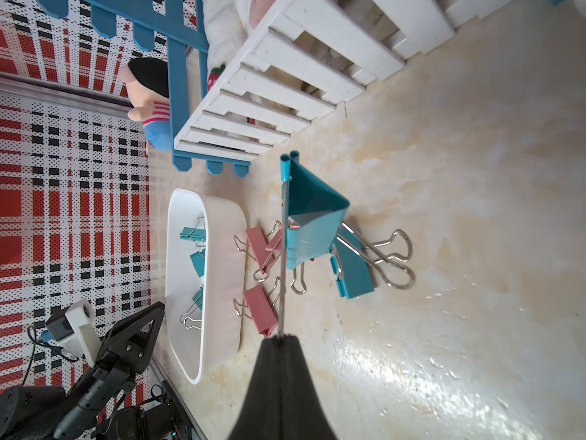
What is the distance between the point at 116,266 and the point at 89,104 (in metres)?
0.490

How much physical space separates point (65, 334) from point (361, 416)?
1.326 ft

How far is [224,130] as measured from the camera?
251 mm

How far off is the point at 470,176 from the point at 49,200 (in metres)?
0.963

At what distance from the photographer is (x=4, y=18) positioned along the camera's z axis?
0.445 meters

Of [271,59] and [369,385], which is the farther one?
[369,385]

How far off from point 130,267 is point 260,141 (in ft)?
2.518

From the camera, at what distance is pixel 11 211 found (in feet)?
2.009

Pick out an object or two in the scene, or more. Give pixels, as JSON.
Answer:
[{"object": "teal clip", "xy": [312, 217]}]

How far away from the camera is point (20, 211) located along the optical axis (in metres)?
0.624

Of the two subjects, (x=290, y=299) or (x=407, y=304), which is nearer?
(x=407, y=304)

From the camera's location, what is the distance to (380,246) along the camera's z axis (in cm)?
20.1

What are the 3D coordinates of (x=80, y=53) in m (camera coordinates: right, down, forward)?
(-0.529, -0.385, 0.571)

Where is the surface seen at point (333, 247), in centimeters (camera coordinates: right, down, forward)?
(3.2, 2.1, 20.2)

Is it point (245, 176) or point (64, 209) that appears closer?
point (245, 176)

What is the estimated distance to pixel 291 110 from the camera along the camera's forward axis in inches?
9.41

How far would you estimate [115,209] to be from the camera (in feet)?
2.553

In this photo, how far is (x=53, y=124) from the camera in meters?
0.677
